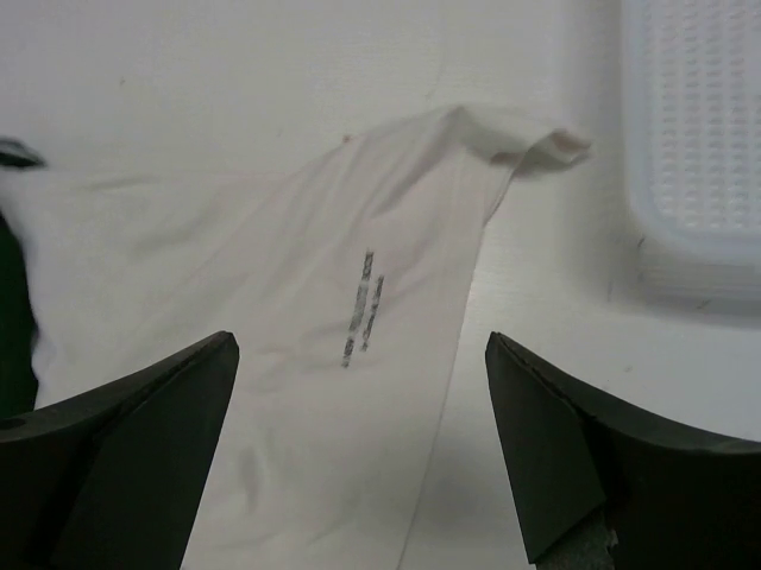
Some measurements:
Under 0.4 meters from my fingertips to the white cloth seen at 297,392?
Yes.
